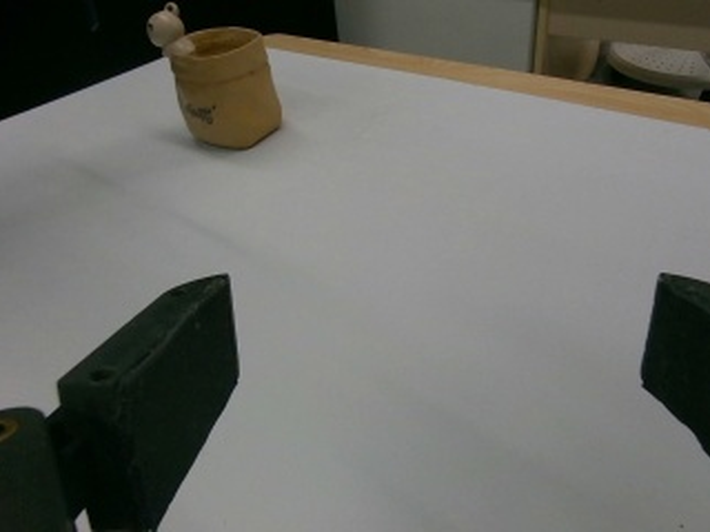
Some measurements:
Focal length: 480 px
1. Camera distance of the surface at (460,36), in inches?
57.5
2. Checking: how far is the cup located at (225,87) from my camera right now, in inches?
14.8
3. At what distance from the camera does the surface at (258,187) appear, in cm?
35.9
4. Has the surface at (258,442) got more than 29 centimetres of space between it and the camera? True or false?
false
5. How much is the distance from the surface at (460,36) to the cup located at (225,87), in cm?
129.9
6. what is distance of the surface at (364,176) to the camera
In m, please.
0.350
